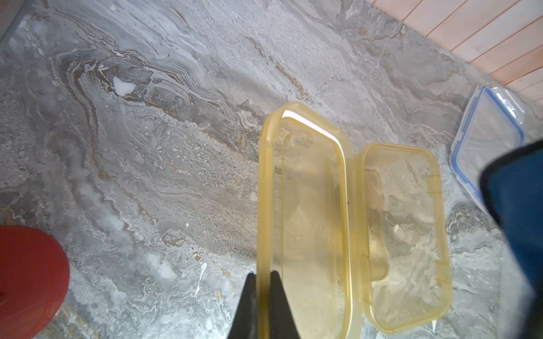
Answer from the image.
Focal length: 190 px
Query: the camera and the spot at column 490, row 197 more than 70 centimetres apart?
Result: no
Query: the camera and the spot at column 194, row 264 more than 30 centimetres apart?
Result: no
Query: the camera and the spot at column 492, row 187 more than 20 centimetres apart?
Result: yes
